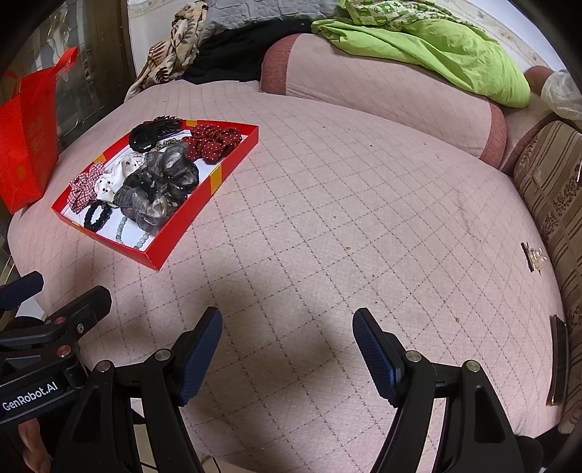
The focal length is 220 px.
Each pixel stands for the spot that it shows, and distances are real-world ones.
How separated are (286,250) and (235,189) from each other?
109mm

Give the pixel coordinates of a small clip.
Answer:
(533, 256)

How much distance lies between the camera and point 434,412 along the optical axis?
0.413ft

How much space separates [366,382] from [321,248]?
132mm

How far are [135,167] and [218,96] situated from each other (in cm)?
41.0

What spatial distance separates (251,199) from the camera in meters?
0.254

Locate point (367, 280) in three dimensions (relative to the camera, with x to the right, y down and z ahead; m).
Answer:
(0.076, 0.028, 0.201)

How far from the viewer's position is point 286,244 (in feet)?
0.717

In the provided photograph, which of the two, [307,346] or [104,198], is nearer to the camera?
[307,346]

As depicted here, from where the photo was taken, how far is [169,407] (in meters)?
0.046

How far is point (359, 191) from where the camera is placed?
0.912 feet

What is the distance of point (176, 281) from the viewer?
0.185m

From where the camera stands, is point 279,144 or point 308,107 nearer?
point 279,144

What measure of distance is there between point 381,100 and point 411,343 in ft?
1.934

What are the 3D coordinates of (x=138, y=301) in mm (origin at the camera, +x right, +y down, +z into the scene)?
(-137, 47, 169)

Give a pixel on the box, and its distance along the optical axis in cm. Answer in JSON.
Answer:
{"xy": [203, 189], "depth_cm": 22.5}

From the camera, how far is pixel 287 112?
41.5 cm

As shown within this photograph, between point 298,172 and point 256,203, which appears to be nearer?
point 256,203

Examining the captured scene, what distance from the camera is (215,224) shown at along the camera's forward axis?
0.227 metres
